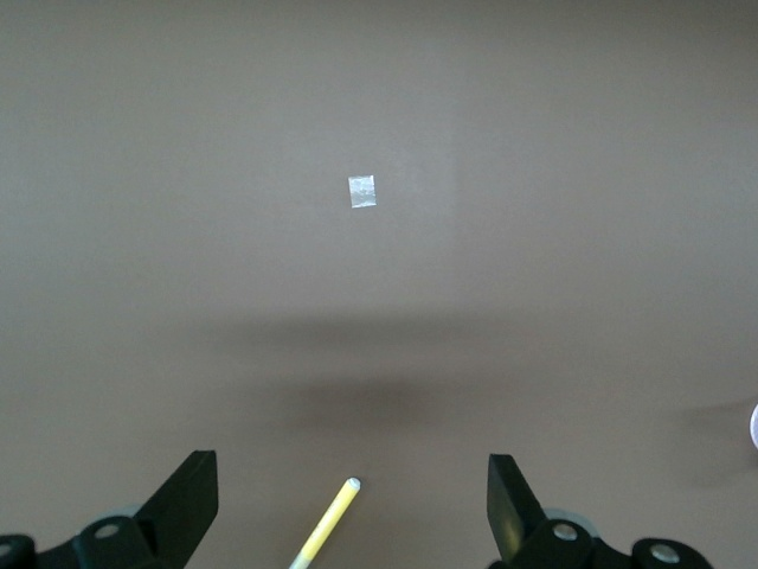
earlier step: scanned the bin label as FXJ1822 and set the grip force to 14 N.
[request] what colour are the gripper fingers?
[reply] the gripper fingers are black.
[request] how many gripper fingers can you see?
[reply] two fingers
[request] what's the in-plane offset to the yellow pen near (322, 531) from the tool tip's line
[reply] Roughly 53 millimeters left and 217 millimeters down.
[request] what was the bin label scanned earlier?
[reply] the bin label was FXJ1822.
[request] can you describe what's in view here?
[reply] the camera looks down at a plain greyish-brown surface with a small shiny silver square on it. a thin stick-like object pokes in from the bottom edge between two gripper fingers, and part of something pale and rounded shows at the right edge.
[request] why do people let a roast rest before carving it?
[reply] resting helps the meat hold on to its juices when it's cut.
